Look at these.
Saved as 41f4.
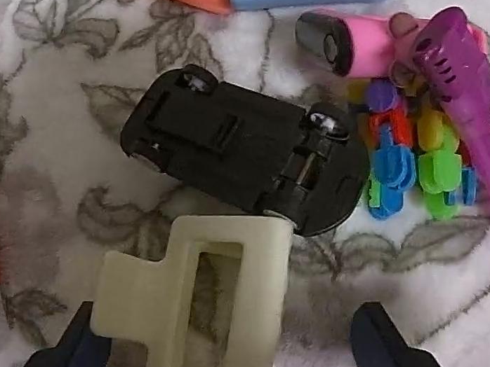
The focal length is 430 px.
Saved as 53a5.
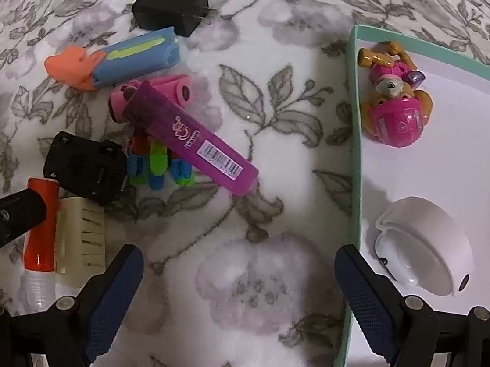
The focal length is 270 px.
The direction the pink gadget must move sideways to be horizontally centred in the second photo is right.
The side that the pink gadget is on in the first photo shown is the right.
